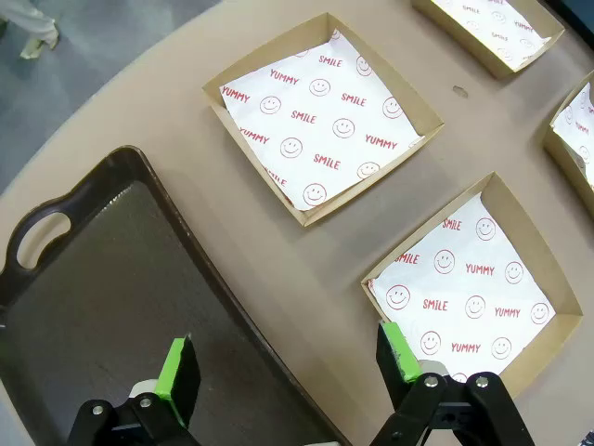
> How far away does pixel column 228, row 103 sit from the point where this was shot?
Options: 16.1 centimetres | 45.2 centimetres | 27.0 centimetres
27.0 centimetres
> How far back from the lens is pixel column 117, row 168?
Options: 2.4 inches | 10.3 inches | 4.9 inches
10.3 inches
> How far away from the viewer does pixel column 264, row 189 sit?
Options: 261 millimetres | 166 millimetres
261 millimetres
